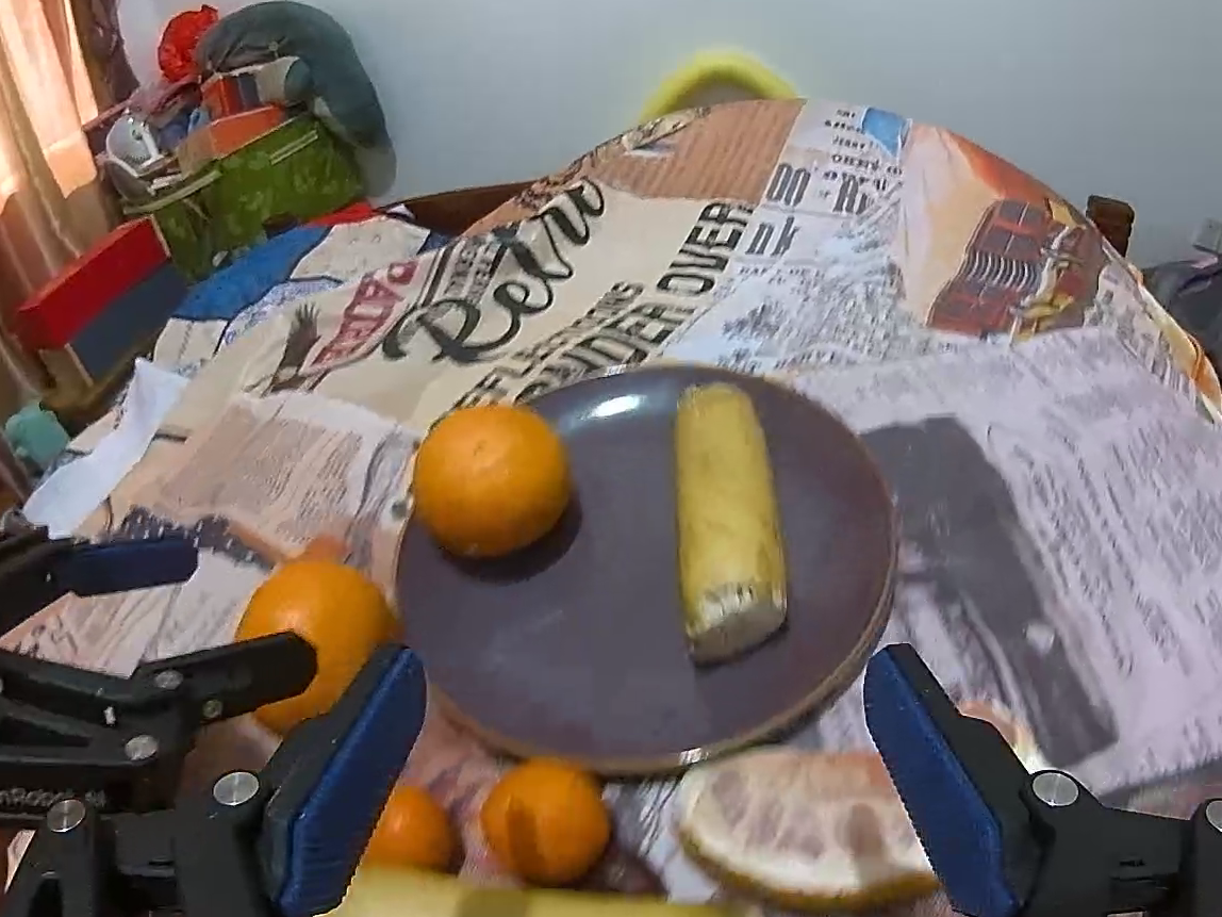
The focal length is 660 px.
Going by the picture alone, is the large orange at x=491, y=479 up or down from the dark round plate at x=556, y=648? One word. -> up
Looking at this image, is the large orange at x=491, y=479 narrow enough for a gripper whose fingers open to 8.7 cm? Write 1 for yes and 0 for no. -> 1
